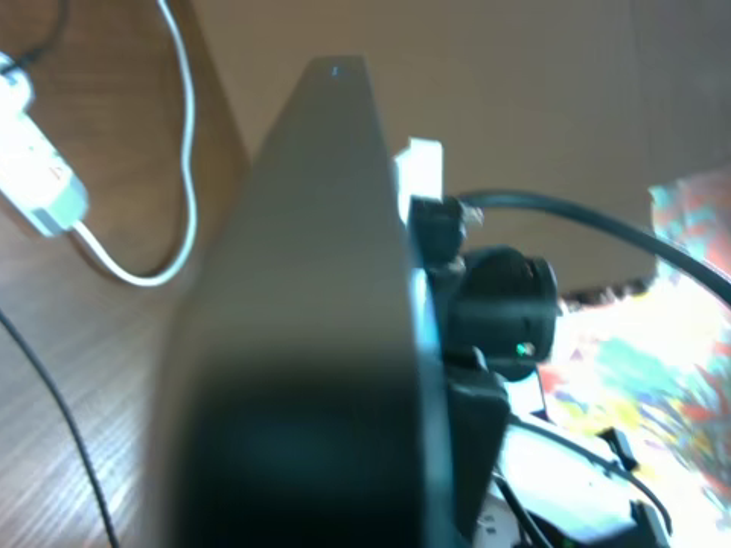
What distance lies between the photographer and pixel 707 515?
2539mm

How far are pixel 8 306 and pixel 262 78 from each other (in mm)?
579

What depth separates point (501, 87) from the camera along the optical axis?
0.770m

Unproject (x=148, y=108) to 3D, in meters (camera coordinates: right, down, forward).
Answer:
(-0.279, -0.212, 0.623)

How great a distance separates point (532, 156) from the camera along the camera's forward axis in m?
0.803

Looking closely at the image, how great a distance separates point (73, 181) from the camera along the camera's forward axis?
45.2cm

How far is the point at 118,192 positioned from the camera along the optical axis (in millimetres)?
538

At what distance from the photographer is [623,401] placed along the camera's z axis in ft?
7.932

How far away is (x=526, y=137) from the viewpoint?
0.794 m

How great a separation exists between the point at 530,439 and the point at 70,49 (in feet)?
1.897

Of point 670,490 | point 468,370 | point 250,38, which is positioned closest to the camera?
point 468,370

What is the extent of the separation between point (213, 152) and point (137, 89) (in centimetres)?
16.7

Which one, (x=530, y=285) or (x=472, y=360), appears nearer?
(x=472, y=360)

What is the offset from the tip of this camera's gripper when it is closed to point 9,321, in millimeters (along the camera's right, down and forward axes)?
(-283, 5, 290)

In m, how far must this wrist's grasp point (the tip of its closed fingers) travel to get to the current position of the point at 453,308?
0.145

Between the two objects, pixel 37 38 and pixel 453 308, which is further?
pixel 37 38

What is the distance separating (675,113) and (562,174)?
181mm

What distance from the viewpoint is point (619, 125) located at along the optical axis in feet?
2.547

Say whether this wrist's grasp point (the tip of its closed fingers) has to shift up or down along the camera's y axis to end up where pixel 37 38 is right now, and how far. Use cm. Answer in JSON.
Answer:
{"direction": "up", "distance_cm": 26.5}

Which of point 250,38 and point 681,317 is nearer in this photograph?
point 250,38

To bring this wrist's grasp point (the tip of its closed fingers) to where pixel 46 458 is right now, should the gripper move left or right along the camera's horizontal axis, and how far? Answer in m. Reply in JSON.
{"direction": "left", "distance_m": 0.256}

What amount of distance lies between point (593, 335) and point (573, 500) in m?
2.220

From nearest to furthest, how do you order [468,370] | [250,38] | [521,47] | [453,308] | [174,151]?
[468,370] < [453,308] < [174,151] < [521,47] < [250,38]

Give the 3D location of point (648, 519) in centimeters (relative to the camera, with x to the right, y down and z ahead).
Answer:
(18.8, 16.4, 33.0)

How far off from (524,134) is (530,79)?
0.268ft

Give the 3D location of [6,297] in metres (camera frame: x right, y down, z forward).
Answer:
(-0.290, 0.019, 0.387)

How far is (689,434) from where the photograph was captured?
243.5 cm
